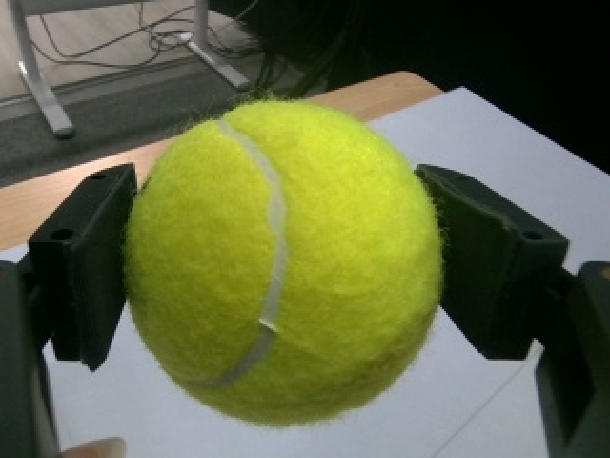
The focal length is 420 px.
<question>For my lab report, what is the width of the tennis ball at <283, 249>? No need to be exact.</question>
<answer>approximately 7 centimetres</answer>
